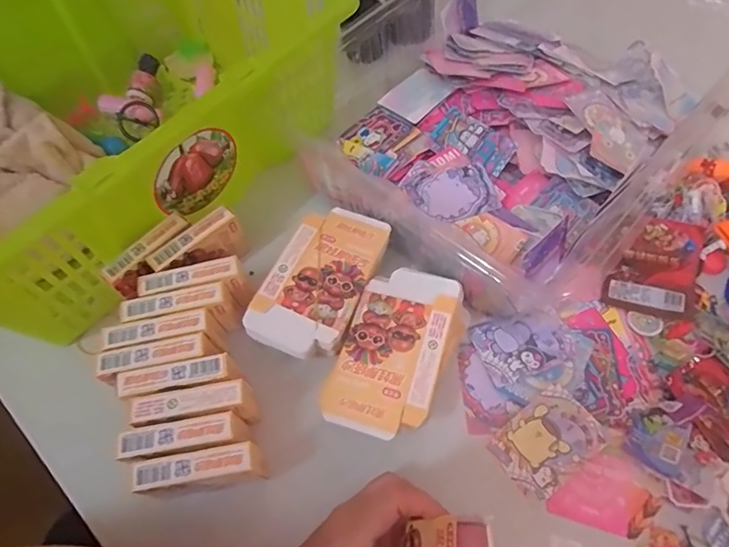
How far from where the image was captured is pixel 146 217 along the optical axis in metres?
0.444

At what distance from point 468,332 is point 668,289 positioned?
7.62 inches

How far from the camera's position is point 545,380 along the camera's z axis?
0.434 meters

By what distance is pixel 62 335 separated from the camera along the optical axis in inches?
18.31

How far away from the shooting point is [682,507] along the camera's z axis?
0.382 m

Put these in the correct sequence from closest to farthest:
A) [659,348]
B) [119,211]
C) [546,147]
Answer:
[119,211], [659,348], [546,147]

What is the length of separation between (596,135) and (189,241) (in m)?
0.429

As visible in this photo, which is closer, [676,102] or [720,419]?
[720,419]

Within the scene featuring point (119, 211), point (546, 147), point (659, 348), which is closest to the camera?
point (119, 211)

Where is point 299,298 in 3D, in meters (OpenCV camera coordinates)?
(-0.058, 0.022, 0.435)

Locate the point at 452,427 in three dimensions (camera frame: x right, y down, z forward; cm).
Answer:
(7.7, 13.5, 42.6)

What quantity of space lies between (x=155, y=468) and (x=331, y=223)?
254 millimetres

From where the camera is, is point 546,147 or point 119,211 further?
point 546,147

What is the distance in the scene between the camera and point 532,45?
0.589m

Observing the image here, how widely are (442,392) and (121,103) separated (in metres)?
0.512

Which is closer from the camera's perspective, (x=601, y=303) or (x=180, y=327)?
(x=180, y=327)

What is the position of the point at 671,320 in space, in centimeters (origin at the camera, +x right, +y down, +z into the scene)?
(28.6, 4.4, 45.3)

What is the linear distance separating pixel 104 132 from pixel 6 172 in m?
0.132

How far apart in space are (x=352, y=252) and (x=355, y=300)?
0.050 metres

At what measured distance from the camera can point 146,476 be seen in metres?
0.354

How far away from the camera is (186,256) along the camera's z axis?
0.458 metres

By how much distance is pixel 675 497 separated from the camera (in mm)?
385

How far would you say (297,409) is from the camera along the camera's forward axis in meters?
0.440
